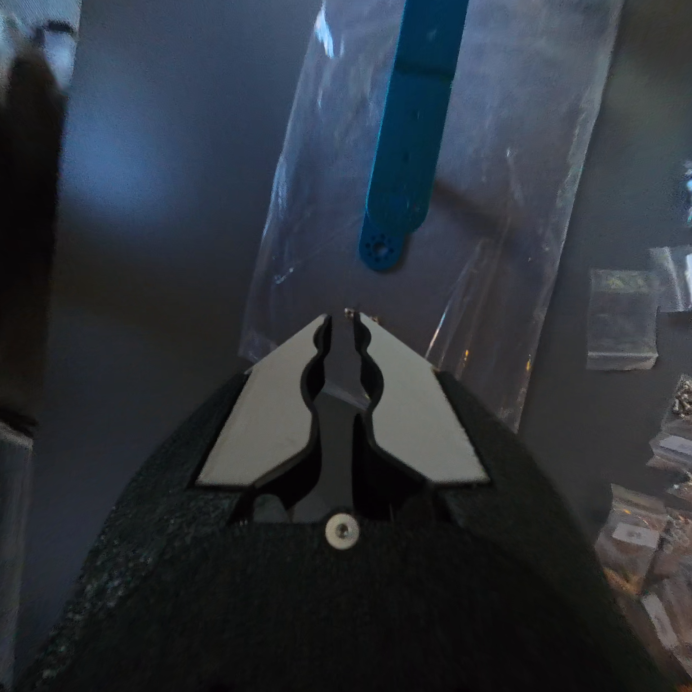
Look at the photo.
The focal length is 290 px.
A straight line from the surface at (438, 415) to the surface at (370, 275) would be 11.1 cm long.
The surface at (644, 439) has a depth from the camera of 17.6 cm.
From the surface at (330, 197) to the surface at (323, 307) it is 6.5 cm.
